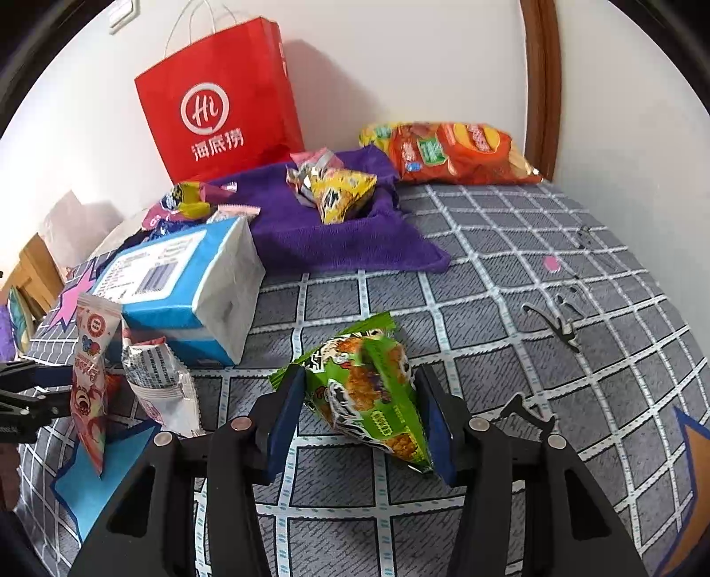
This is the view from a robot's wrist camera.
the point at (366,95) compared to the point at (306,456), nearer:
The point at (306,456).
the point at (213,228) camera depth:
160 millimetres.
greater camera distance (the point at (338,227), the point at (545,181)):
The point at (545,181).
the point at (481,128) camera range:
282 millimetres.
